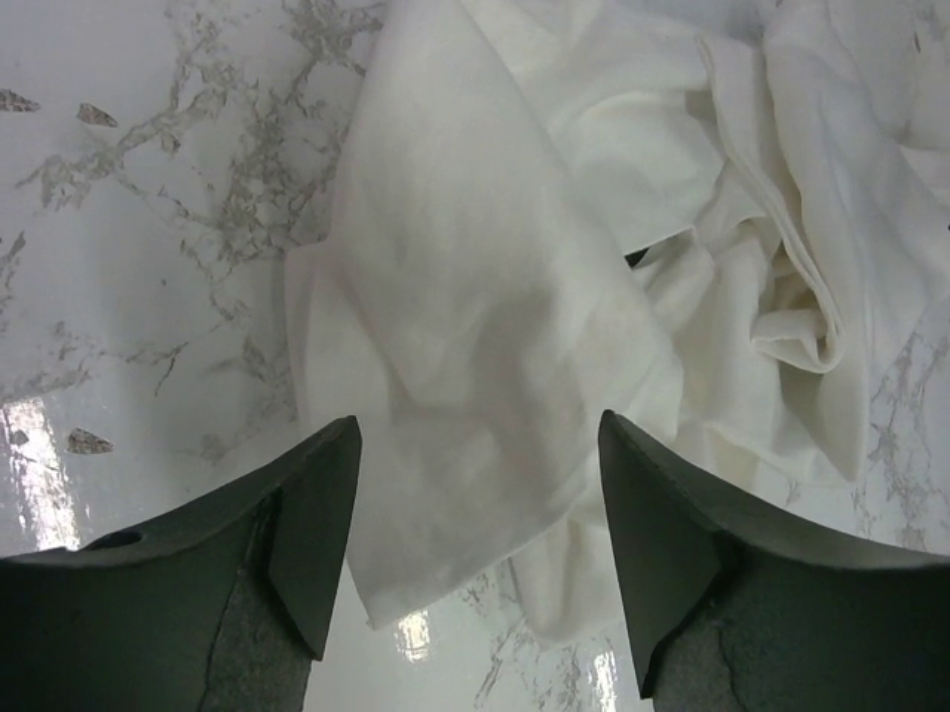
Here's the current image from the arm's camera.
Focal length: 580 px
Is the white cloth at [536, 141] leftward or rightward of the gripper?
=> right
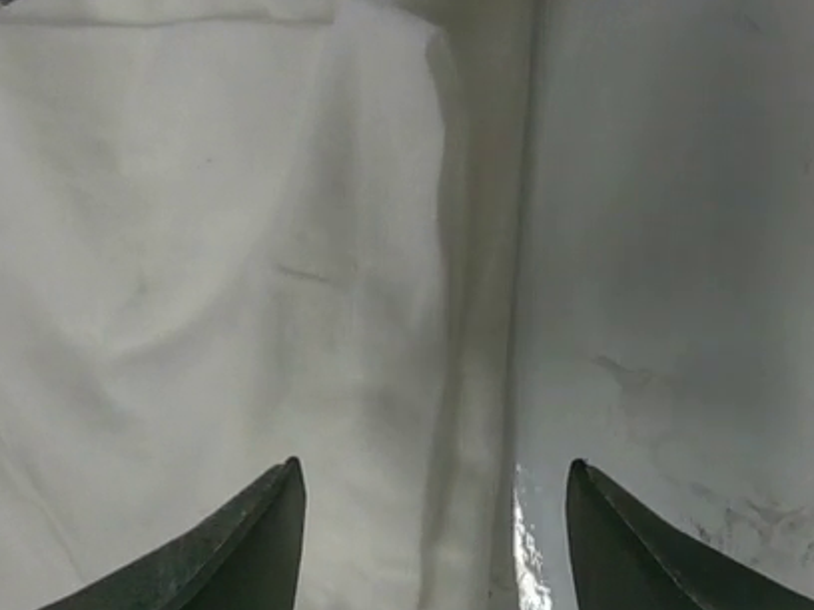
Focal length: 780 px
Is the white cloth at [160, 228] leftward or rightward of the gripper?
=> left
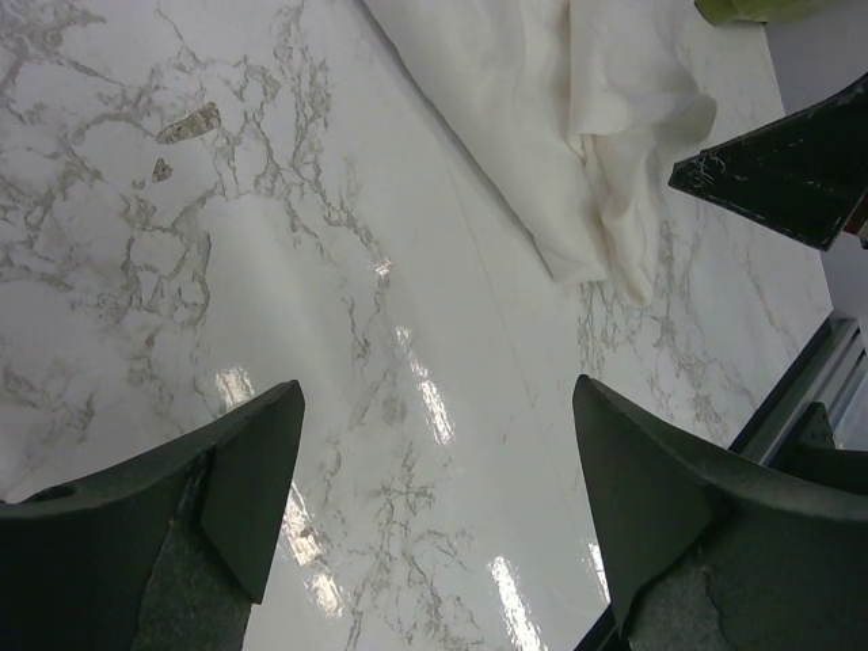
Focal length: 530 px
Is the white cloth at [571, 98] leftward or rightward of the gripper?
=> right
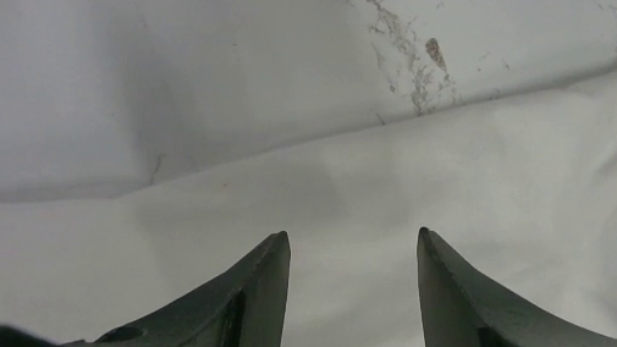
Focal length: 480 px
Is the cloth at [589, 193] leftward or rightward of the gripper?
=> right
